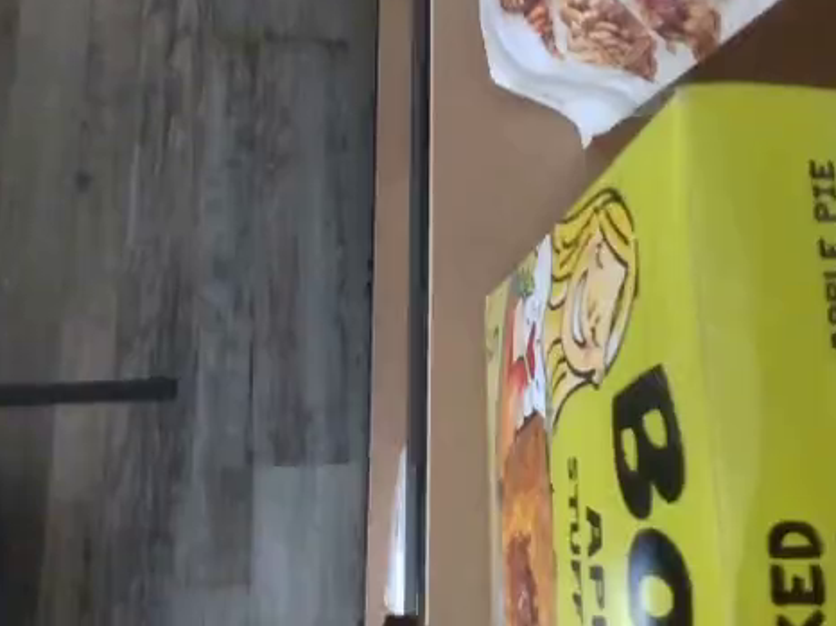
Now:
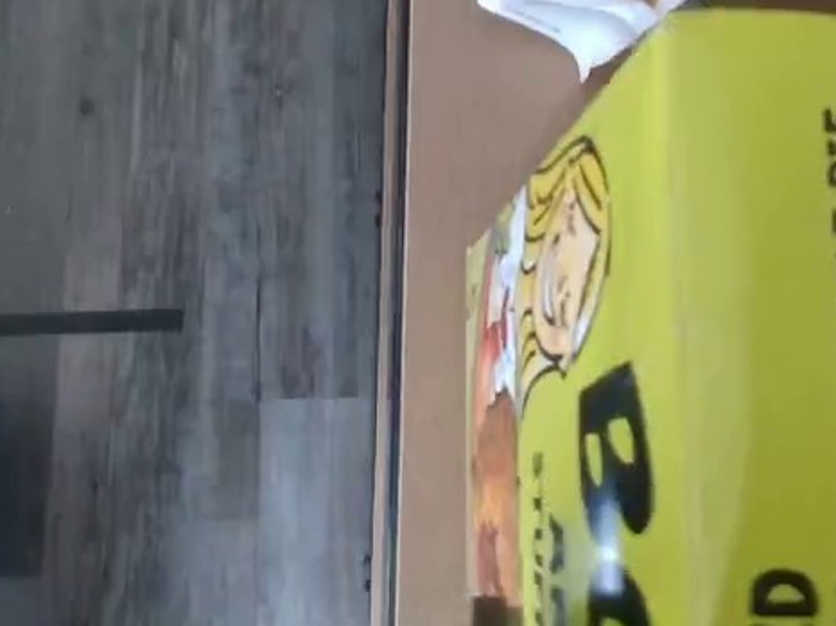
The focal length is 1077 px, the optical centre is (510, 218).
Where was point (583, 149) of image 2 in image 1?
[609, 198]
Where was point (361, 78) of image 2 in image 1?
[351, 151]
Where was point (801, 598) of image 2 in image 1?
[808, 543]
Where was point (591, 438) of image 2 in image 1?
[626, 433]
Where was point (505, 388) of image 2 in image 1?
[534, 411]
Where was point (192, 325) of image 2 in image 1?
[186, 394]
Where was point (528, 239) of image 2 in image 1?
[554, 279]
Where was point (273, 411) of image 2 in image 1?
[266, 479]
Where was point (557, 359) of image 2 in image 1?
[589, 375]
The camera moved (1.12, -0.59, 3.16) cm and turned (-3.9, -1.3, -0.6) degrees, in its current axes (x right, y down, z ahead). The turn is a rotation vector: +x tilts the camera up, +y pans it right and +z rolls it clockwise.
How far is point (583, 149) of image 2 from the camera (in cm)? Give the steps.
Same point in image 1: (609, 198)
Lens distortion: small
Corrected for the turn = (609, 198) rotated by (3.9, 1.3, 0.6) degrees = (635, 125)
Disparity in x = 635 - 583 = 52 px
Pixels from centre = 635 - 510 = 125 px
Depth = (focal length * move right - pixels from centre * move ahead) / disparity = (1077 * 1.12 - 125 * 3.16) / 52 = (1206.24 - 395) / 52 = 811.24 / 52 = 15.6 cm
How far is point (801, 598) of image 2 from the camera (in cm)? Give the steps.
Same point in image 1: (808, 543)
Lens distortion: small
Corrected for the turn = (808, 543) rotated by (3.9, 1.3, 0.6) degrees = (826, 469)
Disparity in y = 469 - 598 = -129 px
Pixels from centre = 469 - 218 = 251 px
Depth = (focal length * move down - pixels from centre * move ahead) / disparity = (1077 * (-0.59) - 251 * 3.16) / (-129) = (-635.43 - 793.16) / (-129) = -1428.59 / (-129) = 11.1 cm
